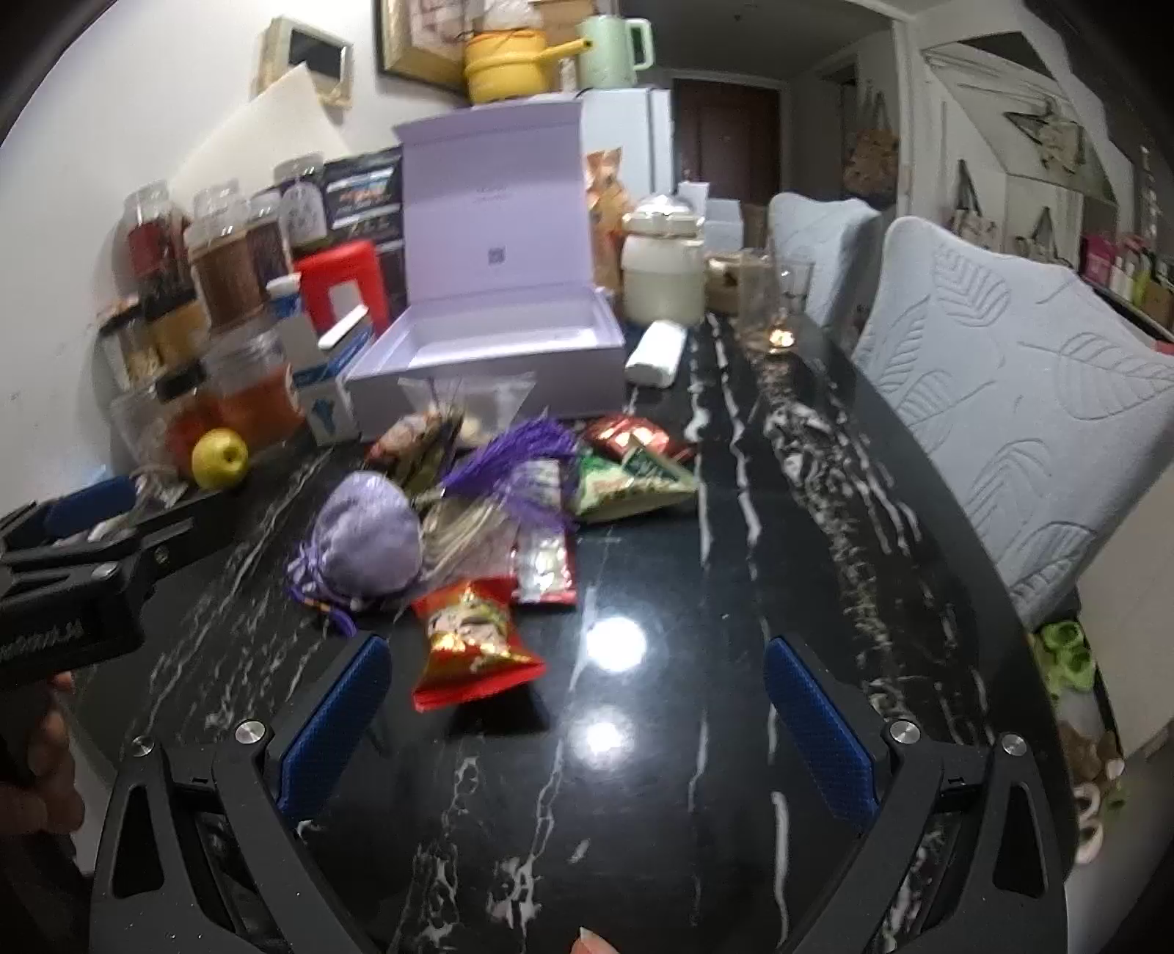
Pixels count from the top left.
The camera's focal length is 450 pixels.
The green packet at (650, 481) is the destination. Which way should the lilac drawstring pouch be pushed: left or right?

right

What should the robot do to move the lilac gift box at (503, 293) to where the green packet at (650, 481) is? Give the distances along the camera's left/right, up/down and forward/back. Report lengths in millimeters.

127 right, 232 down, 232 back

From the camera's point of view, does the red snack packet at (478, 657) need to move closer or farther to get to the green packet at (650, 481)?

farther

